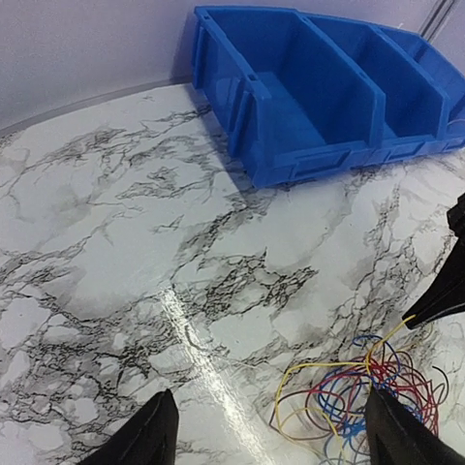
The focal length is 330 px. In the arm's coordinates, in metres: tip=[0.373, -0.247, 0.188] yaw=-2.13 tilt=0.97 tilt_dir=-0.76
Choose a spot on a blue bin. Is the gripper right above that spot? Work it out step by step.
Blue bin: at (315, 96)
Where the gripper would land: (213, 407)
Gap right in the image: about 0.104 m
Gap up in the image: about 0.369 m
Image right, in the arm's axes = (cos(yaw), sin(yaw)) = (cos(-2.13), sin(-2.13)) = (-0.531, -0.848)
Image up, in the arm's axes = (-sin(yaw), cos(yaw)) = (0.848, -0.531)
Move = gap right * image right + gap up * image up = 0.104 * (-0.531, -0.848) + 0.369 * (0.848, -0.531) = (0.258, -0.284) m
Goal = tip + move = (0.373, -0.247) + (0.258, -0.284) = (0.631, -0.531) m
Length of the move = sqrt(0.258^2 + (-0.284)^2) = 0.384 m
Lined up (within 0.02 m)? 0.384 >= 0.02, so no
